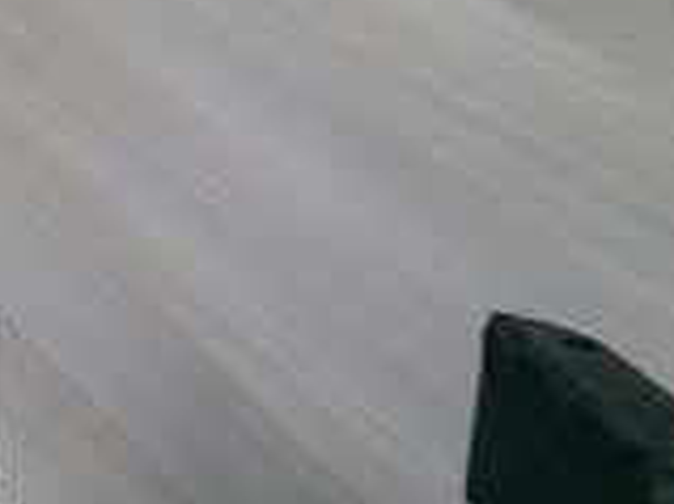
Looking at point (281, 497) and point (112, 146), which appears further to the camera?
point (112, 146)

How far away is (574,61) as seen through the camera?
0.197 metres

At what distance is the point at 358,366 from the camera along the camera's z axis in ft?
0.552

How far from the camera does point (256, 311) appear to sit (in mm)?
173

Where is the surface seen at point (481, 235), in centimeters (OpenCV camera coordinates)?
(2.5, -0.3, 18.0)

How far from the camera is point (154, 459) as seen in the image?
0.526 ft

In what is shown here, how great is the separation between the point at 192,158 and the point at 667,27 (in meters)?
0.096

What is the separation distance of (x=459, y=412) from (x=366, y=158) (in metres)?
0.054

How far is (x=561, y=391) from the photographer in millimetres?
88

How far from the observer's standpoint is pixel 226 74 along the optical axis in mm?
198

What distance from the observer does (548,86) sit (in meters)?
0.194

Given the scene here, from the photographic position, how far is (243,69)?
0.649 ft

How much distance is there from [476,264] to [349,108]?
0.137ft

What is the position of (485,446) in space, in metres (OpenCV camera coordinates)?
(0.015, 0.021, 0.104)

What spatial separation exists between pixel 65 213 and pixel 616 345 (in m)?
0.105

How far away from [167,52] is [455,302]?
0.271ft

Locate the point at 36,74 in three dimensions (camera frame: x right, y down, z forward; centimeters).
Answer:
(-6.7, -4.0, 19.9)

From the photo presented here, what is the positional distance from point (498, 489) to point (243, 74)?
12.2cm

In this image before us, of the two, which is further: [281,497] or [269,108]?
[269,108]

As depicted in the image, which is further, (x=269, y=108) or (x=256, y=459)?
(x=269, y=108)

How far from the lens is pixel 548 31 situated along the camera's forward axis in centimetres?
20.0
